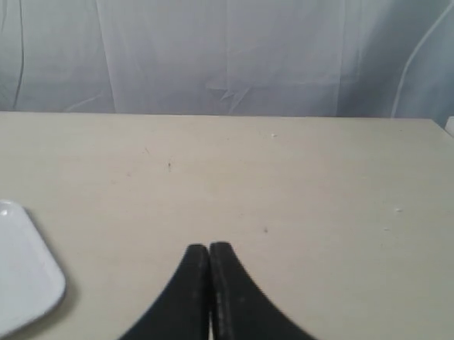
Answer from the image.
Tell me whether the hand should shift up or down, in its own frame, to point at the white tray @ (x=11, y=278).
down

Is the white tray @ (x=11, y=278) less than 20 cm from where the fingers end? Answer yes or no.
no

